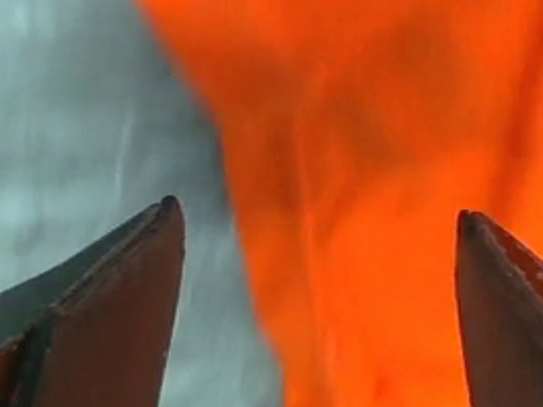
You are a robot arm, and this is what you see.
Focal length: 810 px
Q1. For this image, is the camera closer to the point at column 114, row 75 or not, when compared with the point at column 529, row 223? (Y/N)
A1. Y

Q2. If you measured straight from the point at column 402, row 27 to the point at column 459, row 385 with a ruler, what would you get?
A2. They're about 11.3 cm apart.

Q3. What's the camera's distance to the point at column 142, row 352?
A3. The depth is 12.7 cm.

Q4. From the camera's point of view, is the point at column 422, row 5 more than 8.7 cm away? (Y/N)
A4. Y

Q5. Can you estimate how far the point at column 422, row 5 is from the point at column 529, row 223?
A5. About 7.0 cm apart.

